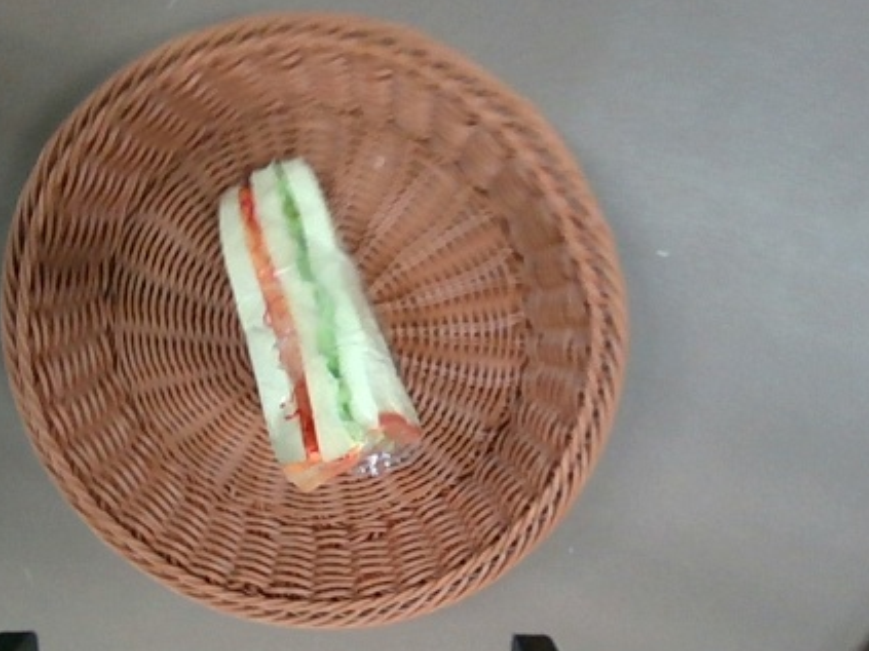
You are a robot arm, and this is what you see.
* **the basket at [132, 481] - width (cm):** 29.2
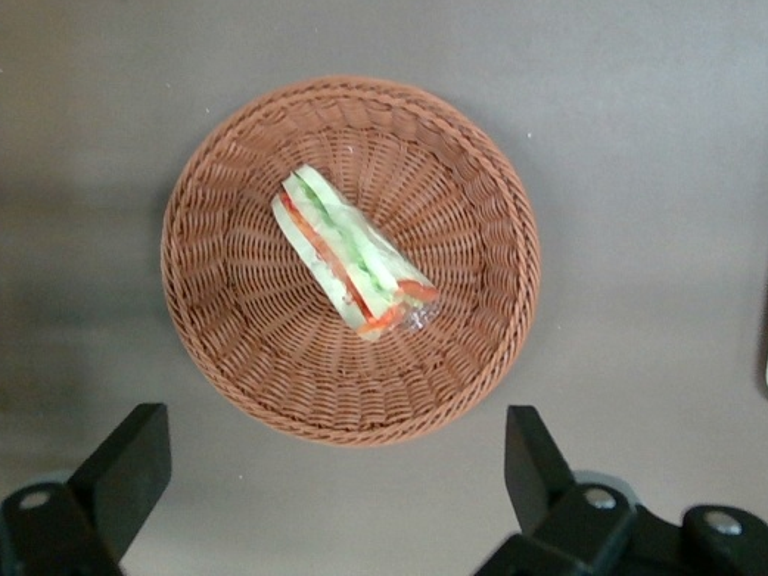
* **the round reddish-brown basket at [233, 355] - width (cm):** 29.4
